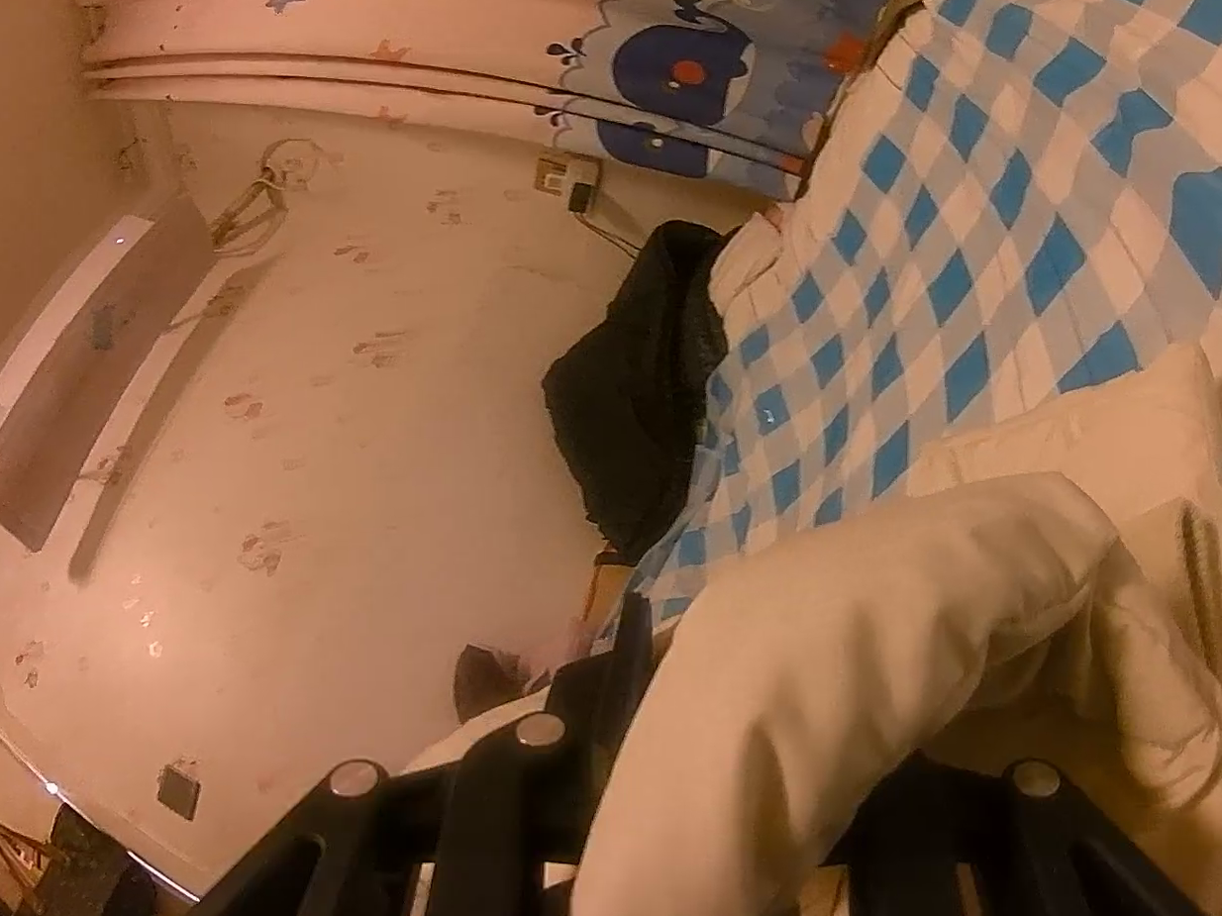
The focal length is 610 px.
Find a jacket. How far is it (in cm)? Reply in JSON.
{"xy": [849, 646], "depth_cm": 6.9}
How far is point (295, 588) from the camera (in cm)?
98.4
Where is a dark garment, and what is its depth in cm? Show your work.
Position in the image: (643, 388)
Edges: (593, 523), (672, 221)
Size in the image = sqrt((672 - 593)^2 + (523 - 221)^2) = 312 px
True size ≈ 57.9 cm
Distance from the camera = focal length * true size / size in the image = 610 * 57.9 / 312 = 113.2 cm
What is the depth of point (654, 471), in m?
1.080
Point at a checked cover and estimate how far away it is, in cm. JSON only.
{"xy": [1136, 131], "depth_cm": 23.7}
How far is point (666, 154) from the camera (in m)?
0.985
